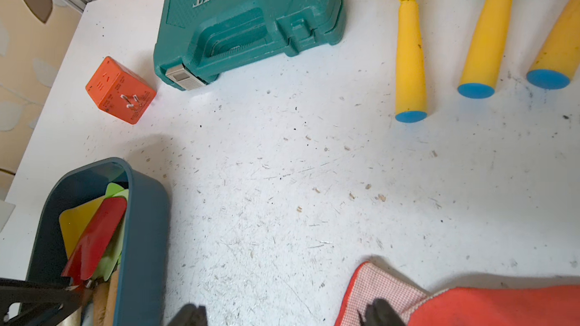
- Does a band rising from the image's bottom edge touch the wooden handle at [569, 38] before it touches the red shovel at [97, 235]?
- no
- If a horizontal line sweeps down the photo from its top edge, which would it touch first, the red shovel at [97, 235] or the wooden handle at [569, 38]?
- the wooden handle
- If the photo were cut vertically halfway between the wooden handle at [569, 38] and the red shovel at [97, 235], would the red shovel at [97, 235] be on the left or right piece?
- left
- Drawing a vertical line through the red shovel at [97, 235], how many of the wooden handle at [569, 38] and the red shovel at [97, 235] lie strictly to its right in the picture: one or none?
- one
